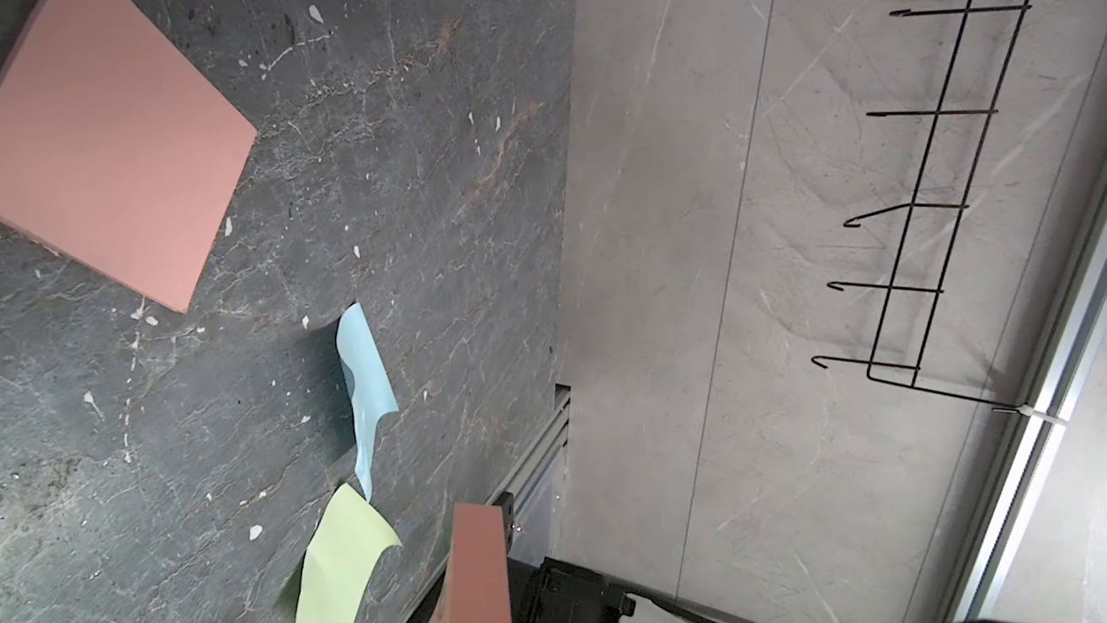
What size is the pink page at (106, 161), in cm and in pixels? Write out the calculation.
Real size: about 7.6 cm
Endpoints: (61, 251), (169, 41)
Apparent size = sqrt((169 - 61)^2 + (251 - 41)^2) = 236 px
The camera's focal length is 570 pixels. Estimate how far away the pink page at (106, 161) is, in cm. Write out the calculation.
Depth = focal length * real size / apparent size = 570 * 7.6 / 236 = 18.4 cm
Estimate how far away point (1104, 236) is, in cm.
47.0
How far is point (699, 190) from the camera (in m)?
0.62
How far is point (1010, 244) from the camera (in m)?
0.52
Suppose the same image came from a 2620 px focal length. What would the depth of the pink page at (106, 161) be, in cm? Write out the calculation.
Depth = focal length * real size / apparent size = 2620 * 7.6 / 236 = 84.4 cm
